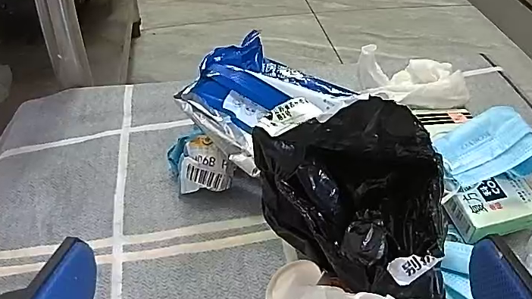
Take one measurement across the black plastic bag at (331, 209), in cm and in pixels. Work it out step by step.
Real span ≈ 8.8 cm
Edges: (261, 210), (443, 208)
Apparent span = √((443 - 261)² + (210 - 208)²) = 182 px
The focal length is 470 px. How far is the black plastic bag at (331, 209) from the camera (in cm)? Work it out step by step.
Depth = focal length × real span / apparent span = 470 × 8.8 / 182 = 22.7 cm
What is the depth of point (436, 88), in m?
0.370
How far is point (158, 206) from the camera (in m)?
0.321
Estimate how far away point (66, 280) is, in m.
0.094
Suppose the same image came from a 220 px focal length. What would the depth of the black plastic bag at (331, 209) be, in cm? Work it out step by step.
Depth = focal length × real span / apparent span = 220 × 8.8 / 182 = 10.6 cm
